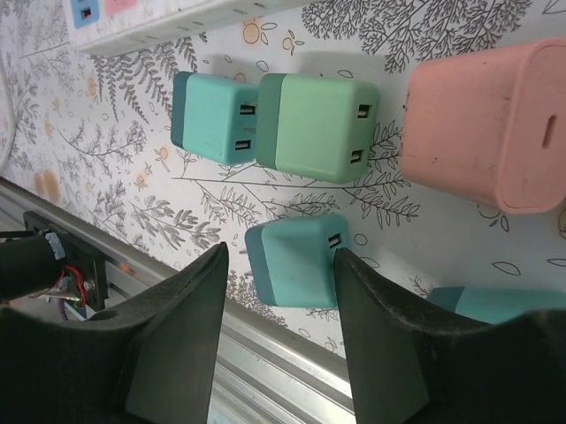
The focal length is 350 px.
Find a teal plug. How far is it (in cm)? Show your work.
Location: (296, 261)
Endpoints: (294, 218), (303, 307)
Size in the image = sqrt((303 - 294)^2 + (307 - 218)^2) = 89 px
True size: about 4.2 cm
Depth = focal length * true size / size in the image = 350 * 4.2 / 89 = 16.5 cm
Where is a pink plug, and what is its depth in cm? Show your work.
Location: (495, 124)
Endpoints: (482, 51), (482, 202)
Size in the image = 202 - 51 = 151 px
True size: about 4.1 cm
Depth = focal length * true size / size in the image = 350 * 4.1 / 151 = 9.5 cm
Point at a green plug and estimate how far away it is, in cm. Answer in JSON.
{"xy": [323, 124], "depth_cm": 13.4}
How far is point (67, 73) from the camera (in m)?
0.31
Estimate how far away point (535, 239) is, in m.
0.12
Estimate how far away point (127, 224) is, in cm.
30.1
